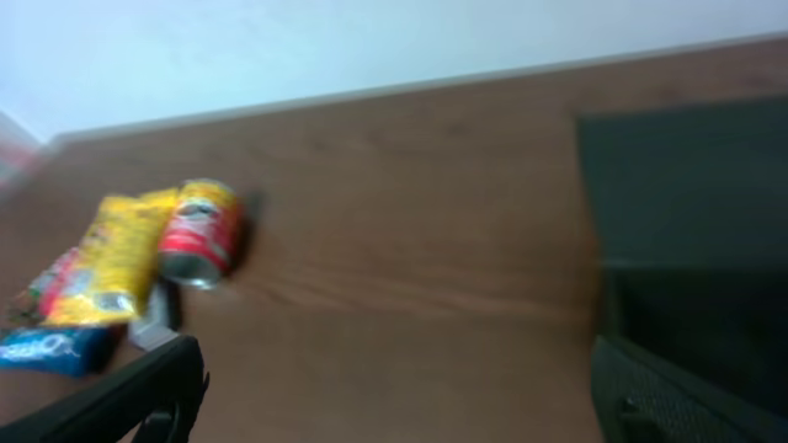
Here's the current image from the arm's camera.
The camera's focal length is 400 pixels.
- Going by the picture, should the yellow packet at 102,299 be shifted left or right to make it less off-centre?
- Right
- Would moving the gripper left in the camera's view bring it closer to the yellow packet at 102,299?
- Yes
